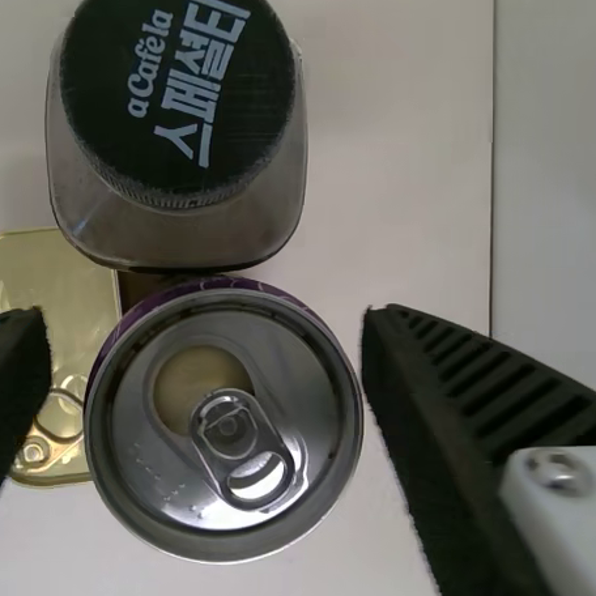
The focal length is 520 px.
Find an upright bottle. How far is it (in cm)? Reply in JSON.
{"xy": [177, 107], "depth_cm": 8.2}
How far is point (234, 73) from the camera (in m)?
0.082
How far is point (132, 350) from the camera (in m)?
0.101
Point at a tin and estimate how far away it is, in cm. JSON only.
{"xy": [54, 315], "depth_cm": 19.2}
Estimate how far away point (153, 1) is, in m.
0.080
